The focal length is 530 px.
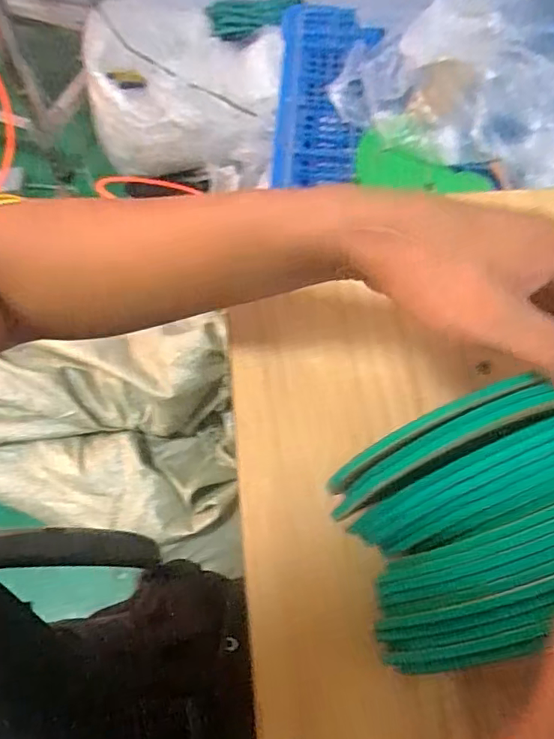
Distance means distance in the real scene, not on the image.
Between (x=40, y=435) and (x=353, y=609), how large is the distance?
77.2cm

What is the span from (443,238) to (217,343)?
21.37 inches

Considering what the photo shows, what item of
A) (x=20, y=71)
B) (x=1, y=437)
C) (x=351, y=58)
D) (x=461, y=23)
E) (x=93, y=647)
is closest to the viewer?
(x=93, y=647)

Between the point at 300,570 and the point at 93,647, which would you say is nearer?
the point at 300,570

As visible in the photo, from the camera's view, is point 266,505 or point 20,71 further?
point 20,71

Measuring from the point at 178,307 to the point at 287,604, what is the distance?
0.176m

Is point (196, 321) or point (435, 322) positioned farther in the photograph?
point (196, 321)

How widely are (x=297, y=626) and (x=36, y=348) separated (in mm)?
780

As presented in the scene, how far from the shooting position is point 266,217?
24.3cm

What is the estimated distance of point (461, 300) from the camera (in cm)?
21.4

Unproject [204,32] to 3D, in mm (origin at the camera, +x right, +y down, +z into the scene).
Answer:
(-204, -948, 1646)

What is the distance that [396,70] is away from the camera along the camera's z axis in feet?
2.497

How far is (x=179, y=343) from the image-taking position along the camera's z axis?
75.7 centimetres

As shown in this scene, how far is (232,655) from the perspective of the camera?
0.420 meters

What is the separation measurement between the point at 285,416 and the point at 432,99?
22.13 inches

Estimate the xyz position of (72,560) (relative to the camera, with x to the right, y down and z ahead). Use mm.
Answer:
(-144, 136, 366)

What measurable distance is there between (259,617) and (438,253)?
20.4 centimetres

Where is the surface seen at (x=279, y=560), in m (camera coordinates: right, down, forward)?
(0.001, 0.109, 0.288)

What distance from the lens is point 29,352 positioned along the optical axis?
92.7 cm

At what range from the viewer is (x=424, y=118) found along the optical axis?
72.4 cm

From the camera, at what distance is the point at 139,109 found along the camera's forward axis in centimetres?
144.8

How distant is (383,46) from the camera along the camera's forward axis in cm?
80.6

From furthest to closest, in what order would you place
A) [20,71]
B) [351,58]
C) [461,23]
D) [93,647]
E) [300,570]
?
[20,71]
[351,58]
[461,23]
[93,647]
[300,570]
